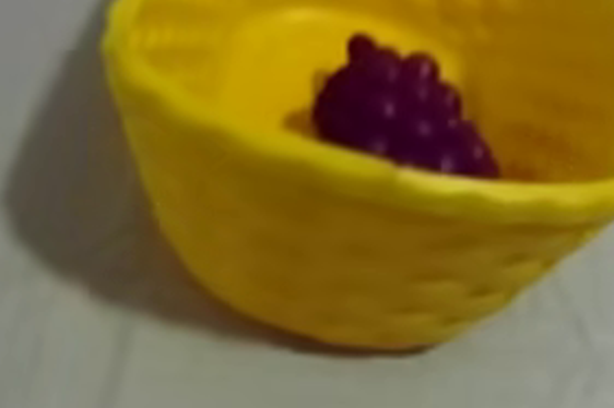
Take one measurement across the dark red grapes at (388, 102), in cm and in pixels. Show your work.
Actual size ≈ 7.1 cm
Opposite edges: (323, 81), (479, 131)
Size in pixels = √((479 − 323)² + (131 − 81)²) = 164 px
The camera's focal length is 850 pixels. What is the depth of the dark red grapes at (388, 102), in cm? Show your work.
Distance from the camera = focal length × actual size ÷ size in pixels = 850 × 7.1 ÷ 164 = 36.8 cm
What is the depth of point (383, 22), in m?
0.435
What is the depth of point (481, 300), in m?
0.298
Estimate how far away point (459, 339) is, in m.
0.345
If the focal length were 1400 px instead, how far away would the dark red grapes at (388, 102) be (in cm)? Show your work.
Distance from the camera = focal length × actual size ÷ size in pixels = 1400 × 7.1 ÷ 164 = 60.6 cm
